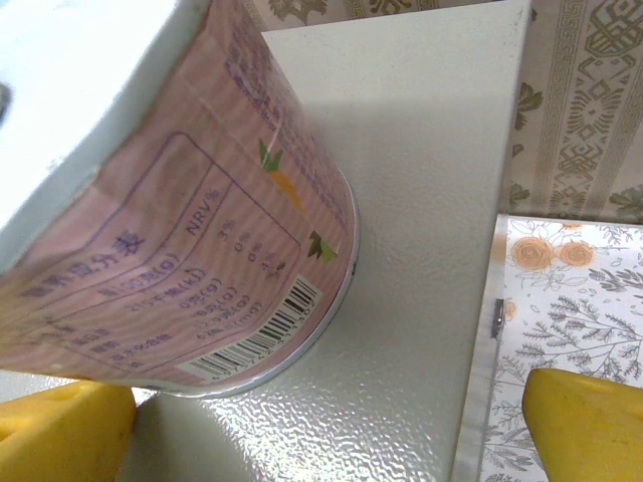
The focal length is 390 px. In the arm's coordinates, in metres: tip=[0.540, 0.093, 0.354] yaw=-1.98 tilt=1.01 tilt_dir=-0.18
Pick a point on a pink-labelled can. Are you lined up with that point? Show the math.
Pink-labelled can: at (184, 276)
Spot straight below the gripper: (329, 390)
Offset right in the picture ≈ 0.000 m
Offset up in the picture ≈ 0.005 m
Picture right, in the arm's axes = (cos(yaw), sin(yaw)) = (cos(-1.98), sin(-1.98)) = (-0.398, -0.917)
Picture up, in the arm's axes = (-sin(yaw), cos(yaw)) = (0.917, -0.398)
Move = offset right × picture right + offset up × picture up = 0.000 × (-0.398, -0.917) + 0.005 × (0.917, -0.398) = (0.005, -0.002) m
New position = tip + move = (0.540, 0.093) + (0.005, -0.002) = (0.545, 0.091) m
Length of the move = √(0.005² + (-0.002)²) = 0.005 m
Lined up (within 0.02 m)? 0.005 < 0.02, so yes
